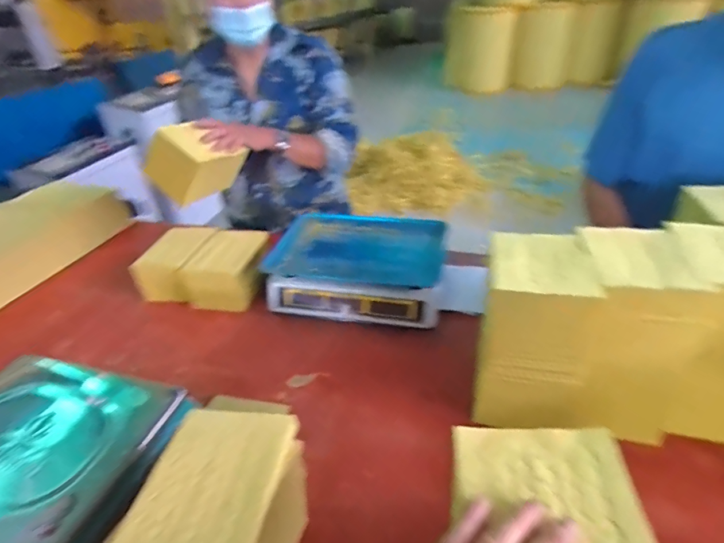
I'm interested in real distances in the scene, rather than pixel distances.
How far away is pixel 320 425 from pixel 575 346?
0.35m

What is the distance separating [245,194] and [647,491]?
1.07 m

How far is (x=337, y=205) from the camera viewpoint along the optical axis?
1298 mm

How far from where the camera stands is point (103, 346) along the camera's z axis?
0.77 m

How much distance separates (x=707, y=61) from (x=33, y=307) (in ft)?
4.39

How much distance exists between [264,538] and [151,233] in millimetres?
919

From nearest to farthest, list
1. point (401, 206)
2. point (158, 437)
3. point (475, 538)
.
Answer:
point (475, 538)
point (158, 437)
point (401, 206)

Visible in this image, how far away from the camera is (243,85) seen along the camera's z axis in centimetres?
110.5

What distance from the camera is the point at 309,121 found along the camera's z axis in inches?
42.83

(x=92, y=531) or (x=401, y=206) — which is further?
(x=401, y=206)

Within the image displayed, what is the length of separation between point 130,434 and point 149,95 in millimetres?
1985

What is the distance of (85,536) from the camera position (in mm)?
410

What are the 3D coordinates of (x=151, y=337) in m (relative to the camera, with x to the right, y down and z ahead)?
(-0.391, 0.122, 0.788)

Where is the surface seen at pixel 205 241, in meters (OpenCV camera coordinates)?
(-0.326, -0.062, 0.880)

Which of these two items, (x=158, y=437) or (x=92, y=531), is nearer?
(x=92, y=531)

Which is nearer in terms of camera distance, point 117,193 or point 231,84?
point 231,84

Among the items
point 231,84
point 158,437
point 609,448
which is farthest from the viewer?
point 231,84

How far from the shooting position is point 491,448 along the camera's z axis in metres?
0.34

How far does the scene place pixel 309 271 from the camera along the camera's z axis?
2.534 ft

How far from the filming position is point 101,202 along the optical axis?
121.5 centimetres

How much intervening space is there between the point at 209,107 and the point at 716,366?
43.78 inches

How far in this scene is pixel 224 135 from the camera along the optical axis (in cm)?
95.9

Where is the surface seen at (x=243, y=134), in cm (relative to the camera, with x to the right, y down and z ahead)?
(-28.1, -32.5, 100.5)
